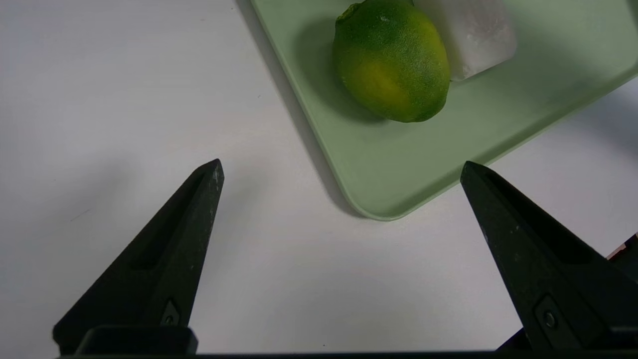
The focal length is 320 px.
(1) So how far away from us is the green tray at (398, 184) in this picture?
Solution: It's roughly 9.5 in from the lens.
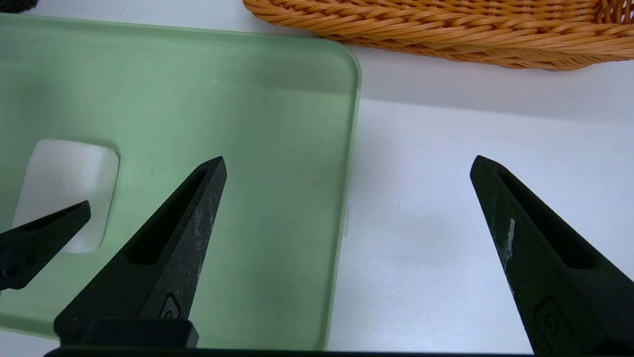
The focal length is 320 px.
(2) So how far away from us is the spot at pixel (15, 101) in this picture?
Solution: It's roughly 11.6 in from the lens.
